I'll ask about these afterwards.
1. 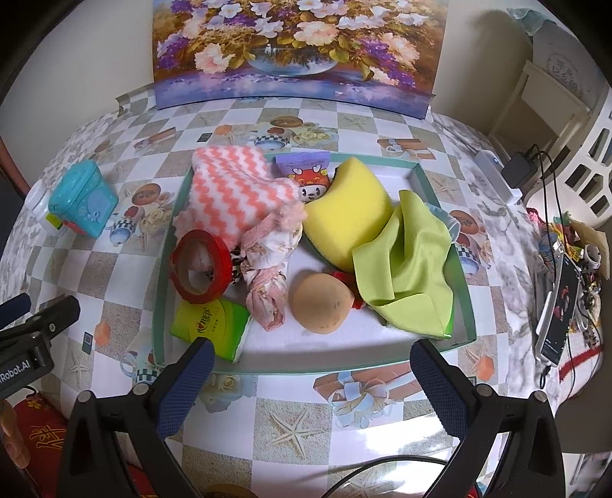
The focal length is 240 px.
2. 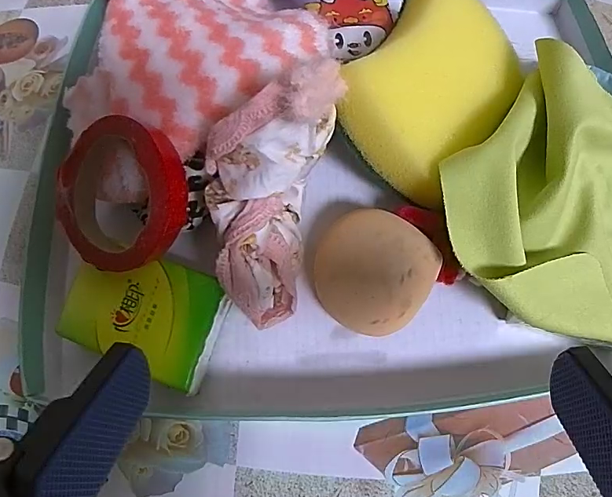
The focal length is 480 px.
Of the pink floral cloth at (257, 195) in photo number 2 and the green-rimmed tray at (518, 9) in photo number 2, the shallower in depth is the pink floral cloth.
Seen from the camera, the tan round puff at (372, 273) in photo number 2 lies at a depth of 18.3 centimeters.
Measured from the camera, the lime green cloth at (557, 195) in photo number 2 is 16.8 centimeters away.
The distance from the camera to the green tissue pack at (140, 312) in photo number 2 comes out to 18.0 centimeters.
